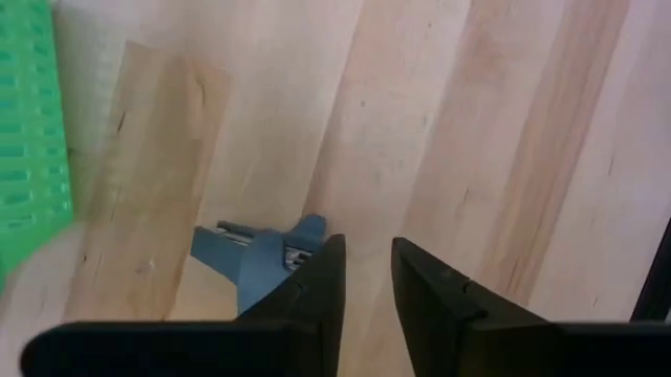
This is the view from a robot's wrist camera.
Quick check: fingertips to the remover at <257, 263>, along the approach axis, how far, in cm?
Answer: 0.6 cm.
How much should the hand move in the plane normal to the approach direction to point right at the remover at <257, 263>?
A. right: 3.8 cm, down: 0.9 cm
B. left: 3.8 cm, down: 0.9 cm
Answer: B
